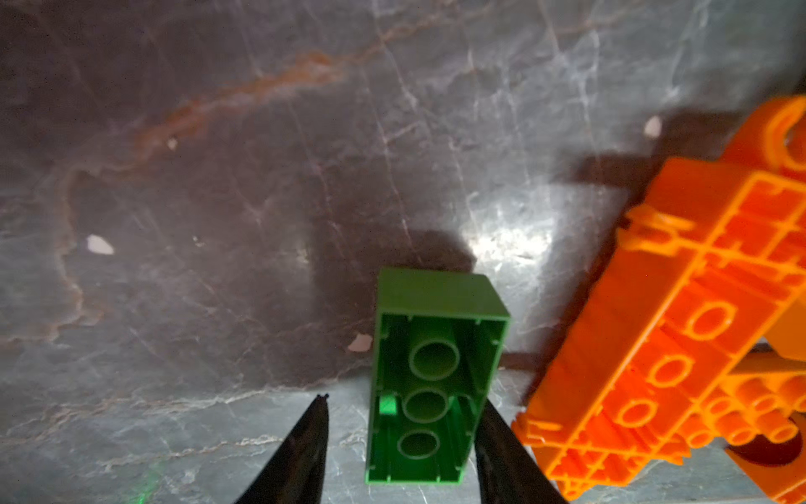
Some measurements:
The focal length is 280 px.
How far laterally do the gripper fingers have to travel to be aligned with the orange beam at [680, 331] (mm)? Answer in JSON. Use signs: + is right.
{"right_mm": 72}

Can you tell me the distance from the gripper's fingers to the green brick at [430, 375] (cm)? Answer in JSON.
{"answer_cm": 3.0}

